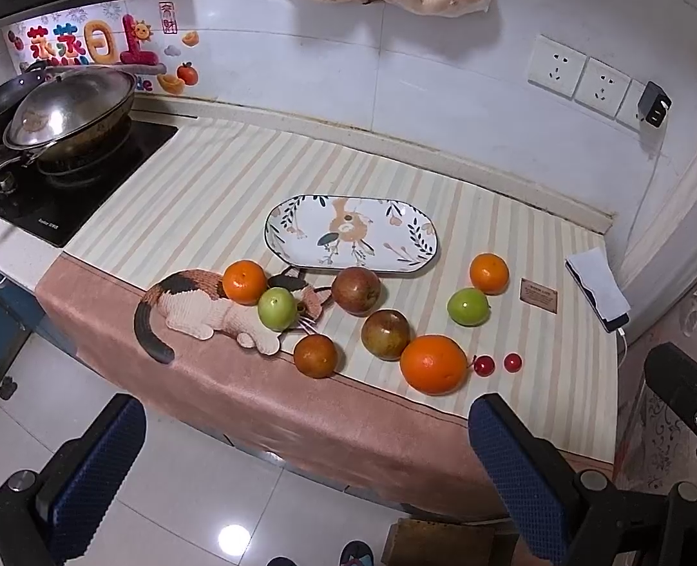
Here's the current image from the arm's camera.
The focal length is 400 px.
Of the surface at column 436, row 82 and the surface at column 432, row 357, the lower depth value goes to the surface at column 432, row 357.
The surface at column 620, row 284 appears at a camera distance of 67 cm.
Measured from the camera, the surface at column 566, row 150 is 65 cm away.
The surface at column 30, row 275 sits 55 cm from the camera.
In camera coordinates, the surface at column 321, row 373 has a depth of 48 cm.
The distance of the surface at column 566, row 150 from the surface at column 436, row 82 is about 28 cm.
